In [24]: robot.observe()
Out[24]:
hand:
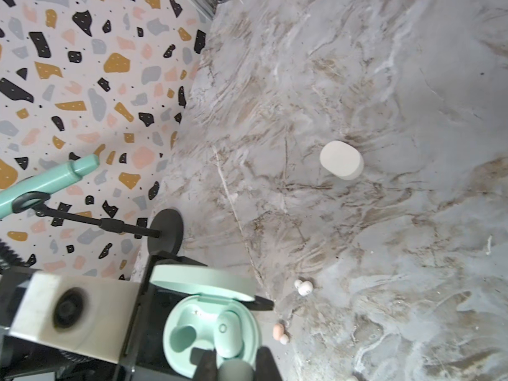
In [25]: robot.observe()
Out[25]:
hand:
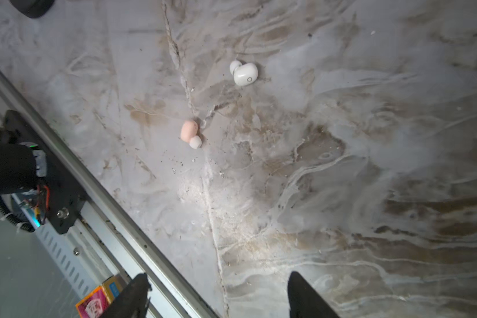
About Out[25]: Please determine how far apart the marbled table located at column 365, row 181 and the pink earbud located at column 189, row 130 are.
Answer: approx 155 mm
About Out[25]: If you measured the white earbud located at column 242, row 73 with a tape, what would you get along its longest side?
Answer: Estimated 26 mm.
